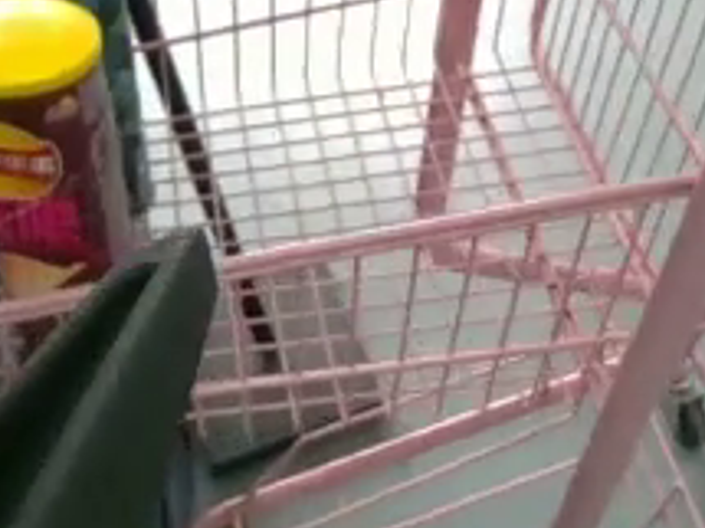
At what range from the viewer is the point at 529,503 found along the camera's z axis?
1184 mm

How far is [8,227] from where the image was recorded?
0.530 meters

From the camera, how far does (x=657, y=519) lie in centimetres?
116.2

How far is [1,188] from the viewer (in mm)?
514

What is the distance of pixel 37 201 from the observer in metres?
0.516

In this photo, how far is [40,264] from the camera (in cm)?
54.2

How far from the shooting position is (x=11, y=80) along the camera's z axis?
0.468 meters

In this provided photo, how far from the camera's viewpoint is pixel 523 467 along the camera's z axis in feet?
3.979

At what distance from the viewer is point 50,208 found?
51.9 cm
